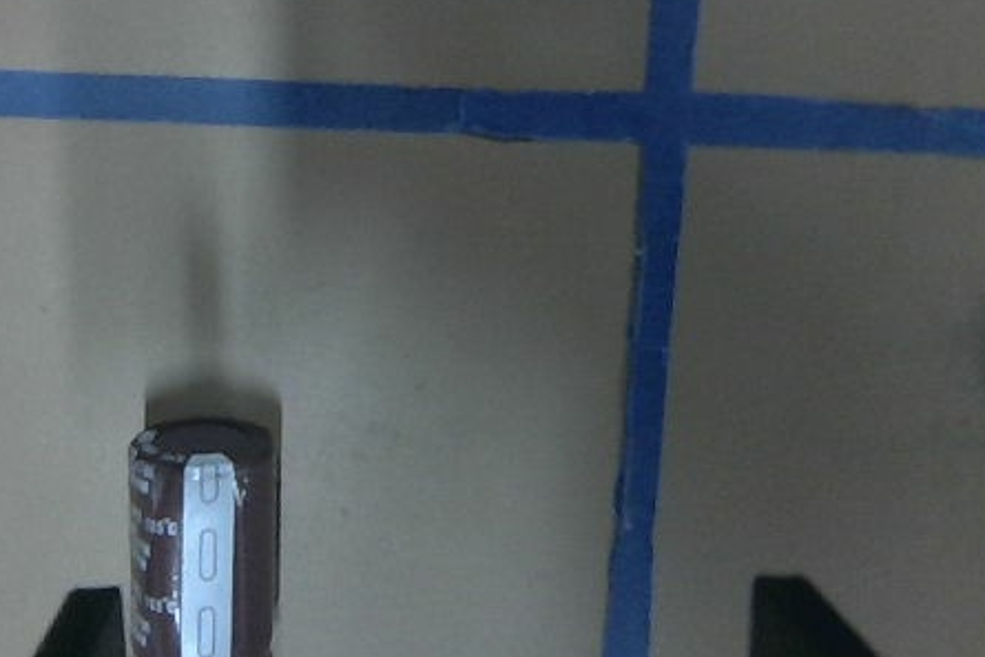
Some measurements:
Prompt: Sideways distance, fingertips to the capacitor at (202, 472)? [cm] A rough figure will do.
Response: left 4 cm

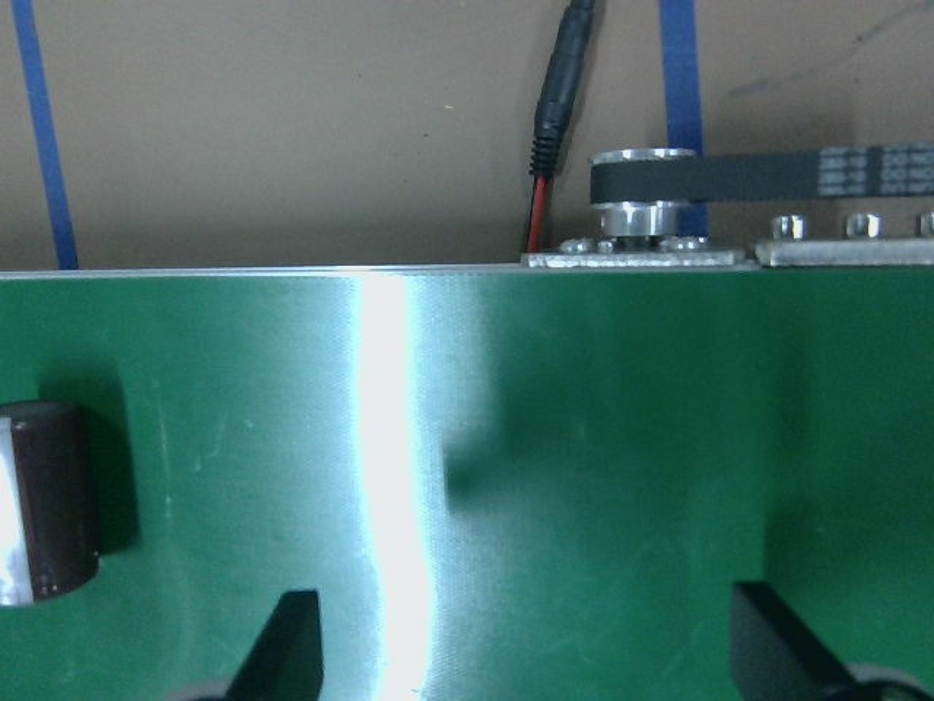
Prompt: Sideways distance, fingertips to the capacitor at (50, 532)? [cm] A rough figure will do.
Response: left 13 cm

